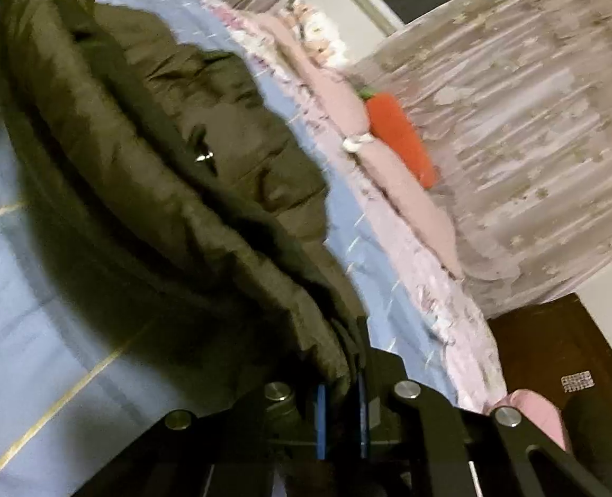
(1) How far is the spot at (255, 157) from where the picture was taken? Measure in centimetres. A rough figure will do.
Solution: About 33 cm
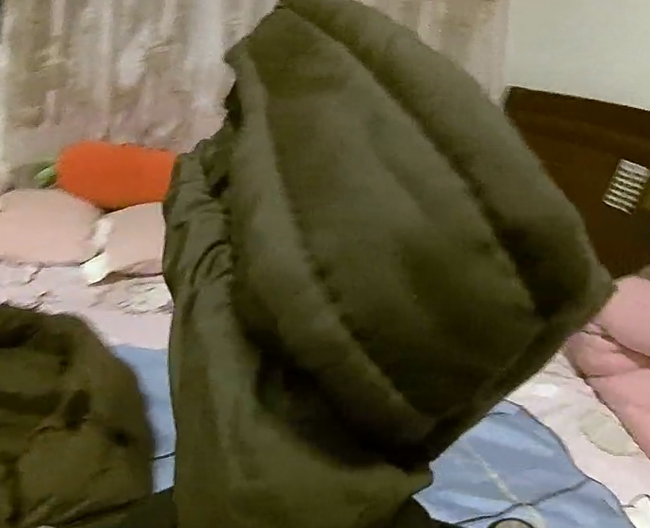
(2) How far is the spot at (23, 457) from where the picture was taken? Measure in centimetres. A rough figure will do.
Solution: About 34 cm
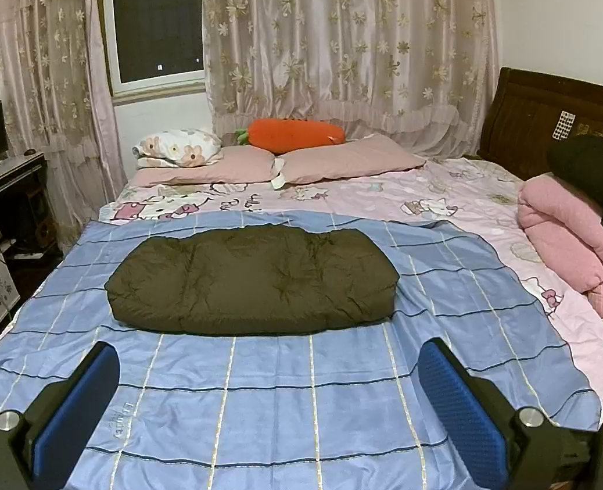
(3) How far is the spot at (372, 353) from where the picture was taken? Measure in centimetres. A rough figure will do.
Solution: About 67 cm
